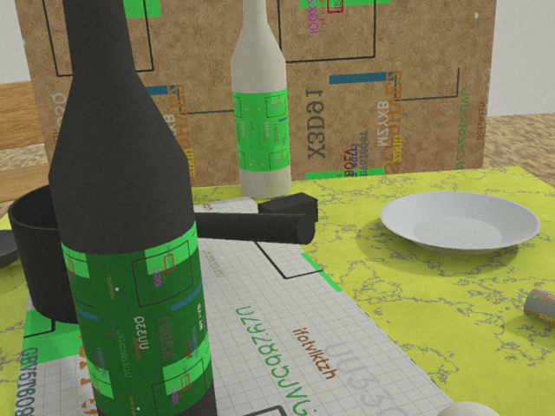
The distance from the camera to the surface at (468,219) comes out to 27 inches.
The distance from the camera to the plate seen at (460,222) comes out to 26 inches.
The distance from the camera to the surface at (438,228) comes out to 26 inches.
